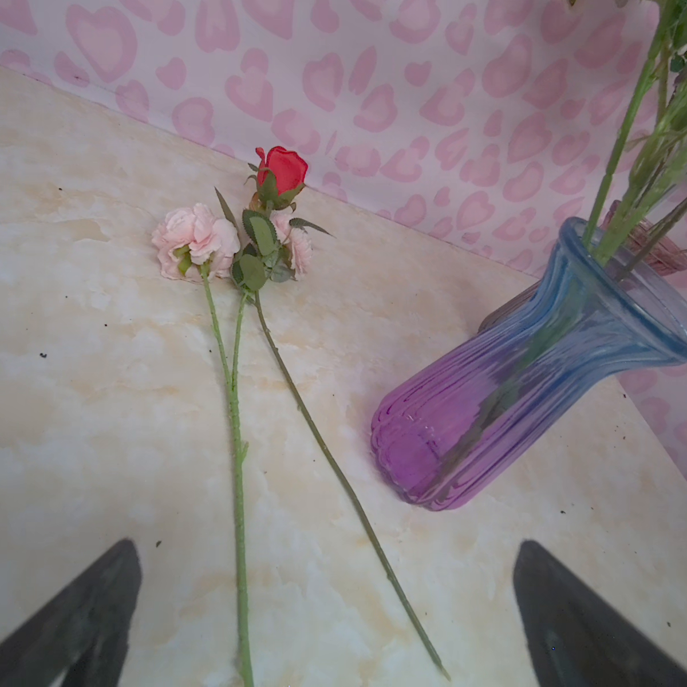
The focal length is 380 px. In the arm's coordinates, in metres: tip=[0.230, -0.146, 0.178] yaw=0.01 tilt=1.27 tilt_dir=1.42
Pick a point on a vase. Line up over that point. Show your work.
Vase: pixel (602, 323)
Going straight down, the gripper lands at: (172, 661)
Error right in the picture ≈ 0.143 m
Error up in the picture ≈ 0.113 m
Picture right, in the arm's axes = (cos(yaw), sin(yaw)) = (cos(0.01), sin(0.01)) = (1.000, 0.010)
Picture up, in the arm's axes = (-sin(yaw), cos(yaw)) = (-0.010, 1.000)
Move = error right × picture right + error up × picture up = 0.143 × (1.000, 0.010) + 0.113 × (-0.010, 1.000) = (0.142, 0.114) m
Goal = tip + move = (0.230, -0.146) + (0.142, 0.114) = (0.372, -0.032) m
Distance to move = √(0.142² + 0.114²) = 0.182 m
Lined up to begin with (within 0.02 m)? 0.182 ≥ 0.02, so no
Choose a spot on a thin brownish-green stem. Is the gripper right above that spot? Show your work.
Thin brownish-green stem: pixel (289, 380)
Going straight down, the gripper lands at: (172, 661)
Error right in the picture ≈ 0.053 m
Error up in the picture ≈ 0.190 m
Picture right, in the arm's axes = (cos(yaw), sin(yaw)) = (cos(0.01), sin(0.01)) = (1.000, 0.010)
Picture up, in the arm's axes = (-sin(yaw), cos(yaw)) = (-0.010, 1.000)
Move = error right × picture right + error up × picture up = 0.053 × (1.000, 0.010) + 0.190 × (-0.010, 1.000) = (0.051, 0.191) m
Goal = tip + move = (0.230, -0.146) + (0.051, 0.191) = (0.281, 0.045) m
Distance to move = √(0.051² + 0.191²) = 0.198 m
Lined up (within 0.02 m)? 0.198 ≥ 0.02, so no
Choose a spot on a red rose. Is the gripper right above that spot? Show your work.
Red rose: pixel (285, 163)
Going straight down, the gripper lands at: (172, 661)
Error right in the picture ≈ 0.000 m
Error up in the picture ≈ 0.377 m
Picture right, in the arm's axes = (cos(yaw), sin(yaw)) = (cos(0.01), sin(0.01)) = (1.000, 0.010)
Picture up, in the arm's axes = (-sin(yaw), cos(yaw)) = (-0.010, 1.000)
Move = error right × picture right + error up × picture up = 0.000 × (1.000, 0.010) + 0.377 × (-0.010, 1.000) = (-0.004, 0.377) m
Goal = tip + move = (0.230, -0.146) + (-0.004, 0.377) = (0.226, 0.231) m
Distance to move = √((-0.004)² + 0.377²) = 0.377 m
Lined up (within 0.02 m)? 0.377 ≥ 0.02, so no
